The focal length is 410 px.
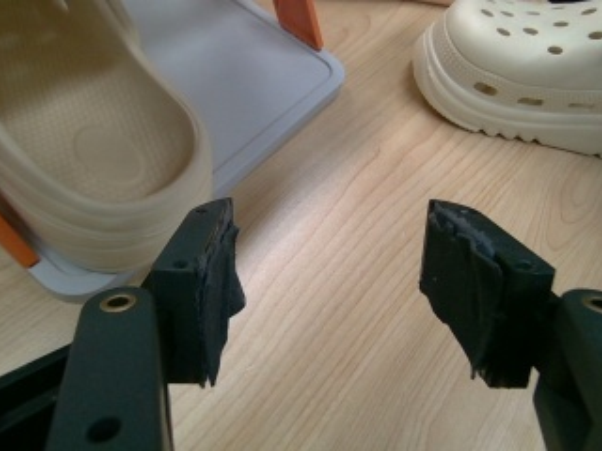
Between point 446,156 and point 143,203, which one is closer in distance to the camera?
point 143,203

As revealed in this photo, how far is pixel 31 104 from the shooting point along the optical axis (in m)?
0.193

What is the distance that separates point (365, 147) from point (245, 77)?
9.5 centimetres

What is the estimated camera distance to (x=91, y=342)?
0.060m

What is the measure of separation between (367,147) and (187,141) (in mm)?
141

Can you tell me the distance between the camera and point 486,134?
31.9 cm

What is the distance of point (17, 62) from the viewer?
0.200 metres

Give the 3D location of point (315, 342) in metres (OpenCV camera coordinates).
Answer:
(0.007, 0.060, 0.209)

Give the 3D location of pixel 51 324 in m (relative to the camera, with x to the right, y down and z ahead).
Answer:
(-0.115, 0.046, 0.185)

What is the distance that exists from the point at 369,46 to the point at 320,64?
70 millimetres

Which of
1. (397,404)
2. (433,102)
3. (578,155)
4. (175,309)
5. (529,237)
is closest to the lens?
(175,309)

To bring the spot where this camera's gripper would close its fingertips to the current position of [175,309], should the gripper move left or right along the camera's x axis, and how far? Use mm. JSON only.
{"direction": "left", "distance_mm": 30}

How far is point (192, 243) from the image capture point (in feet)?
0.267

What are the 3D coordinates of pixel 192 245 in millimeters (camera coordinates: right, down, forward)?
(-22, 4, 81)

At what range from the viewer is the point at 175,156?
189mm

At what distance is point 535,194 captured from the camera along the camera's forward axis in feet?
0.981

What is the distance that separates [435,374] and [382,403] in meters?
0.034

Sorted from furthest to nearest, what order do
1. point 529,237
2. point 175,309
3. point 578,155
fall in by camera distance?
point 578,155 > point 529,237 > point 175,309

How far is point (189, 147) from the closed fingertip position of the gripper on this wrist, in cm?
9.7

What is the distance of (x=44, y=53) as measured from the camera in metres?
0.205

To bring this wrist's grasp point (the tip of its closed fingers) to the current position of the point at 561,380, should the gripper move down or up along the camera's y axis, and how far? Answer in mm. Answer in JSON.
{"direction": "down", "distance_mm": 24}

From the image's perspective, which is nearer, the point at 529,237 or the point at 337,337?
the point at 337,337

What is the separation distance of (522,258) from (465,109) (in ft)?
0.830

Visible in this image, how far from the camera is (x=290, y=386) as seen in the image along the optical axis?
0.196 meters

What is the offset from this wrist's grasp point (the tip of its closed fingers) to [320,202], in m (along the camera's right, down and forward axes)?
(0.005, -0.016, 0.141)

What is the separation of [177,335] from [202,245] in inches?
0.70

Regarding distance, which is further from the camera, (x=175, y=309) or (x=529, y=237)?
(x=529, y=237)
